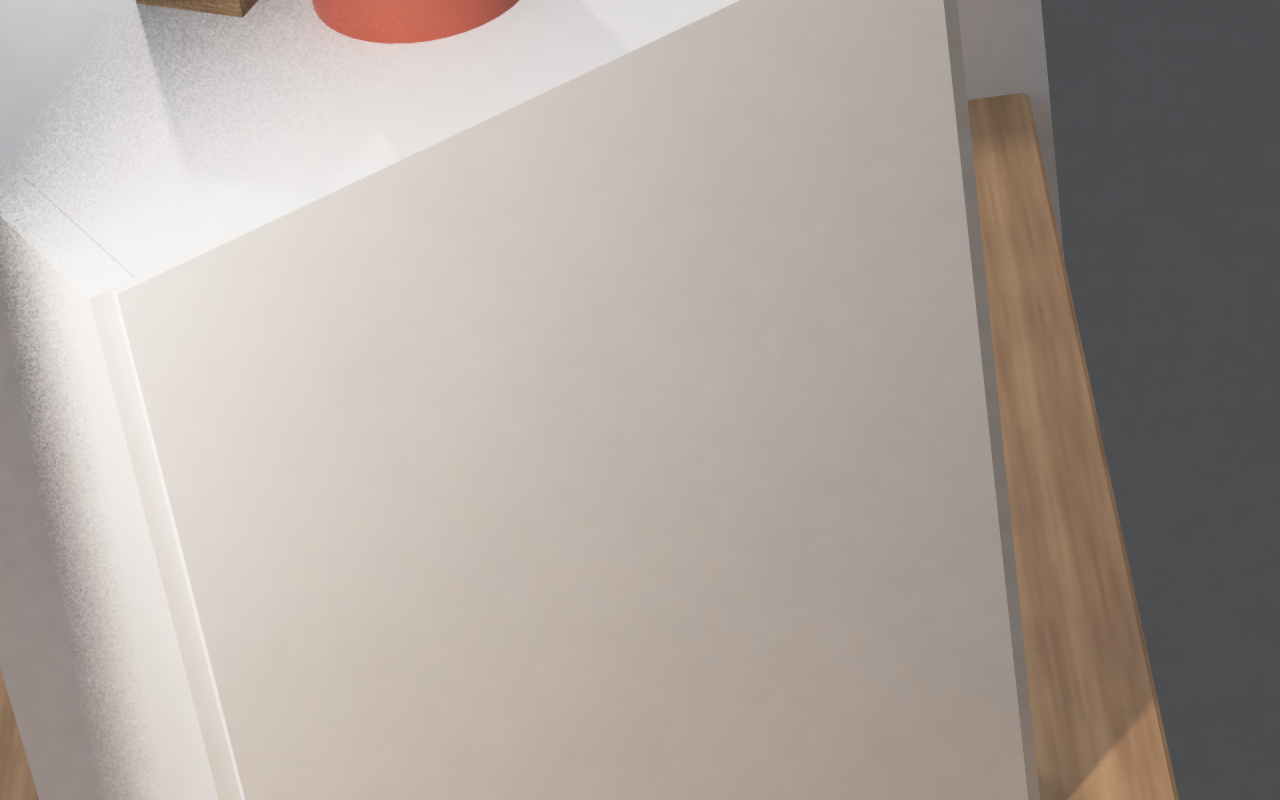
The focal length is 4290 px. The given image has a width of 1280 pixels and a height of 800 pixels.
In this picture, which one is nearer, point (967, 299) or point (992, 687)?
point (967, 299)

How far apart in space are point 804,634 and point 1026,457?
1.131 feet

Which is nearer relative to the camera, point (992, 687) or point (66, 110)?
point (66, 110)

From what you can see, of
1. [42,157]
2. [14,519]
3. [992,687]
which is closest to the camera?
[42,157]

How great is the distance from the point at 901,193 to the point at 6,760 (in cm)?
53.1

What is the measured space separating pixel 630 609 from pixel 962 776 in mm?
203

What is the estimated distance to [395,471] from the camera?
1412 millimetres

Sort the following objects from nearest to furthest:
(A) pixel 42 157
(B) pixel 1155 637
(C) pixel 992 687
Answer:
(A) pixel 42 157
(C) pixel 992 687
(B) pixel 1155 637

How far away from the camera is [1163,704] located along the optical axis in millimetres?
2787

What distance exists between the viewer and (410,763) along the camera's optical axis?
4.844 ft

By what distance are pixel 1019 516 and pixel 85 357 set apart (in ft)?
1.997

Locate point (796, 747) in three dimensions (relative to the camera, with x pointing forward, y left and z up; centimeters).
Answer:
(158.4, -5.8, -12.8)

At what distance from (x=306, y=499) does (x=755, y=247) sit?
18.1 centimetres

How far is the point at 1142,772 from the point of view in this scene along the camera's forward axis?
1709 mm

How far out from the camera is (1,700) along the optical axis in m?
1.840

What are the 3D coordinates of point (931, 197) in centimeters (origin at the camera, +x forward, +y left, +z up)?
(149.4, -10.2, 7.1)

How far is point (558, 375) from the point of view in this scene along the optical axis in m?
1.433

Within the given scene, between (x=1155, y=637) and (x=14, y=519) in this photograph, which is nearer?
(x=14, y=519)

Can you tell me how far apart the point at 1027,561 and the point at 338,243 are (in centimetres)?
54.8

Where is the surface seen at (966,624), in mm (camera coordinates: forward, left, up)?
(1606, -122, -84)

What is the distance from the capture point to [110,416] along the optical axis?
1350 mm

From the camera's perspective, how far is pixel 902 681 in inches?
63.01

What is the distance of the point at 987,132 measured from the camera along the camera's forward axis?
2.087m
